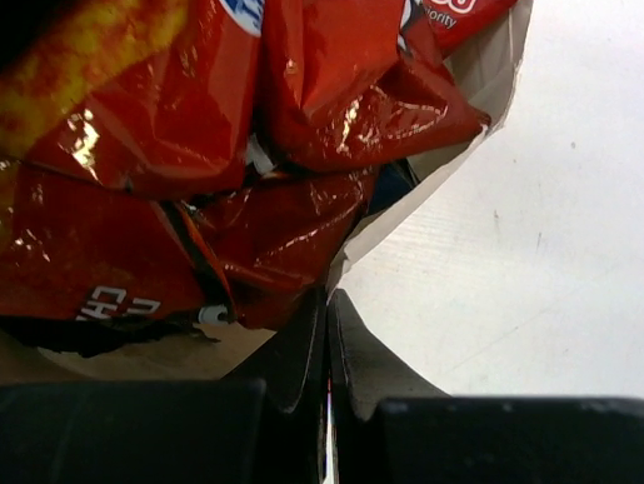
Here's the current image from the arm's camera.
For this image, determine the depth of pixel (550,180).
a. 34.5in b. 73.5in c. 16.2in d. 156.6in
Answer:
c. 16.2in
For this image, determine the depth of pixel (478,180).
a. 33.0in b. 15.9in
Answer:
b. 15.9in
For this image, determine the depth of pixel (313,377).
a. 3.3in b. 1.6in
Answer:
a. 3.3in
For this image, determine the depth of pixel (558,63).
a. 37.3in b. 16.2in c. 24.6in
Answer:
b. 16.2in
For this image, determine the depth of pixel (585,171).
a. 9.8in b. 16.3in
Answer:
b. 16.3in
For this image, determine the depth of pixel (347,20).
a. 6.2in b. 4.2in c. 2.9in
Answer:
b. 4.2in
